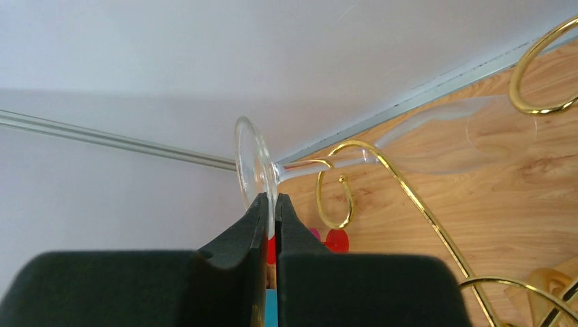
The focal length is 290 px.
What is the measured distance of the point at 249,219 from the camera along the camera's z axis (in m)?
0.104

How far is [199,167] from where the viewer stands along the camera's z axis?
3.085 ft

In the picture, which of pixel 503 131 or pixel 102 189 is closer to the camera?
pixel 503 131

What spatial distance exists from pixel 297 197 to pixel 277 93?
33.4 cm

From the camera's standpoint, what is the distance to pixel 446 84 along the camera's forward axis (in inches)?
19.69

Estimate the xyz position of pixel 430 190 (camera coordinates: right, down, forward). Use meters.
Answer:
(0.238, 0.047, 0.482)

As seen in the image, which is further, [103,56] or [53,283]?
[103,56]

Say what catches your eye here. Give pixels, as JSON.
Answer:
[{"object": "glass", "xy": [255, 161]}]

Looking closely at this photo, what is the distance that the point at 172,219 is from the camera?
0.863 meters

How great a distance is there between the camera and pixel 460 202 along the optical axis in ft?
1.434

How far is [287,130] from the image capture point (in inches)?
29.09

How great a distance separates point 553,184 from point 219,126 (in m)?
0.632

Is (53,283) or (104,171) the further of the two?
(104,171)

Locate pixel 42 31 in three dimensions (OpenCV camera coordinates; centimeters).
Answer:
(-36.8, -19.6, 43.8)

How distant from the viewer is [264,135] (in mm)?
769

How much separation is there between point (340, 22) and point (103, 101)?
1.746 feet

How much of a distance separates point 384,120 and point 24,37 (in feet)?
2.099

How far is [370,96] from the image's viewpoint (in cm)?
57.3
